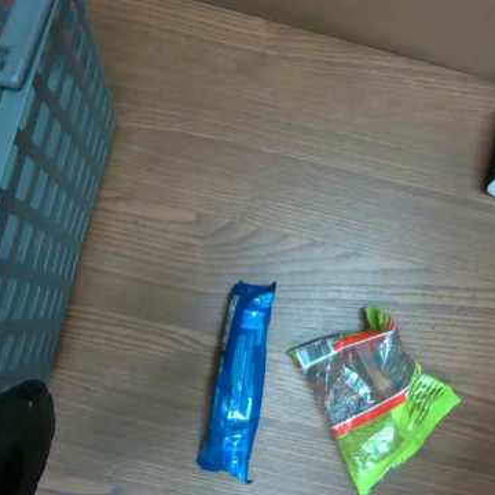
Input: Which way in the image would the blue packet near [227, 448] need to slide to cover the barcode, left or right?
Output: Right
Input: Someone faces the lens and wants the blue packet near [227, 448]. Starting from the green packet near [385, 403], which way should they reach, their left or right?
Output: Right
